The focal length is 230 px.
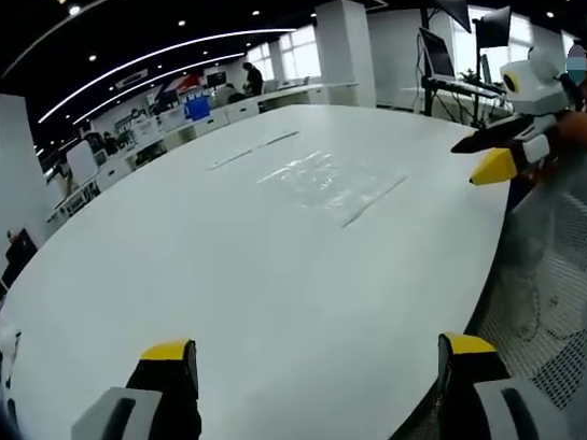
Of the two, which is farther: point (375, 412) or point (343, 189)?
point (343, 189)

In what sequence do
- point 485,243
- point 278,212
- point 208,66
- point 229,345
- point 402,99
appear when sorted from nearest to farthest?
1. point 229,345
2. point 485,243
3. point 278,212
4. point 402,99
5. point 208,66

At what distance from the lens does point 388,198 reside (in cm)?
30.3

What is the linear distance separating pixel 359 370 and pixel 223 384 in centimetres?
10.9

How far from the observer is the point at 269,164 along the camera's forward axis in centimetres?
49.3

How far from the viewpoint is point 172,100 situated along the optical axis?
4.778 meters

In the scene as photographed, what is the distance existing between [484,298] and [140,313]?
383 mm

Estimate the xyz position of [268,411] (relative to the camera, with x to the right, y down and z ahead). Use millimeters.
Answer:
(-22, 137, 121)

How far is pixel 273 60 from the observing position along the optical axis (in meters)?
5.547

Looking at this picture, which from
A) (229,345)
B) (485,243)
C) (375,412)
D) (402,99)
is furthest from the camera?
(402,99)

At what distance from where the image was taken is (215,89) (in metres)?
4.259

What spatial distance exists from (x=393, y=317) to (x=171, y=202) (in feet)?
1.526

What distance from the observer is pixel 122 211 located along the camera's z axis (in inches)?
19.91

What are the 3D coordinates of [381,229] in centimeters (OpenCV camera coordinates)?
(10.3, 1.1, 25.4)

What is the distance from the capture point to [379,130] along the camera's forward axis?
1.926 ft

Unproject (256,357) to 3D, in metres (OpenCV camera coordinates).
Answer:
(-0.032, 0.111, 0.160)

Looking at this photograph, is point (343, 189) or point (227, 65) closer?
point (343, 189)

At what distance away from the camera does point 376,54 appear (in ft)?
12.098

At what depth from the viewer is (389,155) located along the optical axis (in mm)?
428

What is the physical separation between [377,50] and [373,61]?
1.032ft

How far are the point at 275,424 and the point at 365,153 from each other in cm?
47.7

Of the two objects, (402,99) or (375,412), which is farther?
(402,99)

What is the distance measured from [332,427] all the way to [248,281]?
0.164 meters
